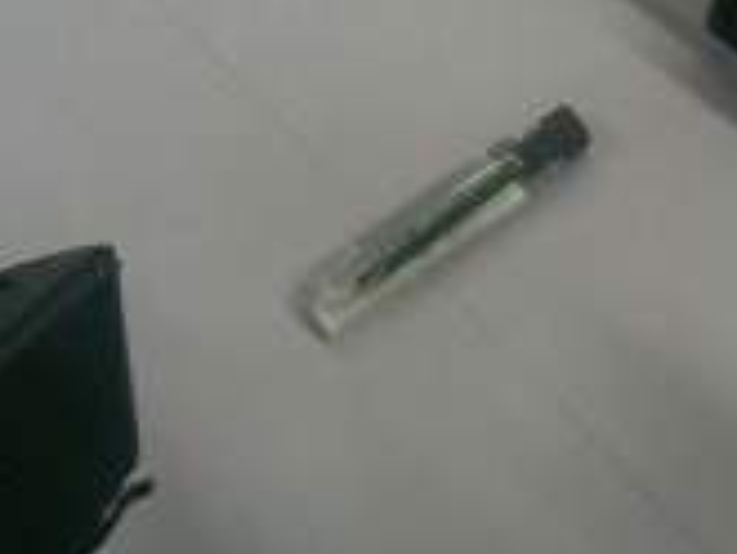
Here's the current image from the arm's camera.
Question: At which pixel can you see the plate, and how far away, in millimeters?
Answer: No plate in view, so I can't say.

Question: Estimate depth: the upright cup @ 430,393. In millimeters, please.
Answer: This photo doesn't show any upright cup.

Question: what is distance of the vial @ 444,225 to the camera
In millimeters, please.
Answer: Maybe 153 millimetres.

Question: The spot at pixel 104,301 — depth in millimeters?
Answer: Somewhere near 90 millimetres.

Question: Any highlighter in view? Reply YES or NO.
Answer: NO

